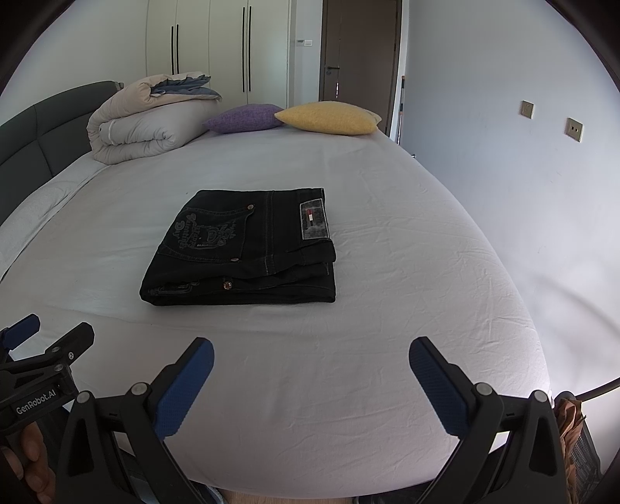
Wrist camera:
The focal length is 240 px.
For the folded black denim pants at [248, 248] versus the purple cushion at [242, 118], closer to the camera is the folded black denim pants.
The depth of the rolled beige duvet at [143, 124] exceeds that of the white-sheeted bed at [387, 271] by 0.53 m.
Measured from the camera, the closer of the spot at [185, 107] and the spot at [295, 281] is the spot at [295, 281].
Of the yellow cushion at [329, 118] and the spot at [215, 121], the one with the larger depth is the spot at [215, 121].
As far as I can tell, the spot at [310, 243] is 0.29 m from the camera.
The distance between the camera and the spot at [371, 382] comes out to 0.18 m.
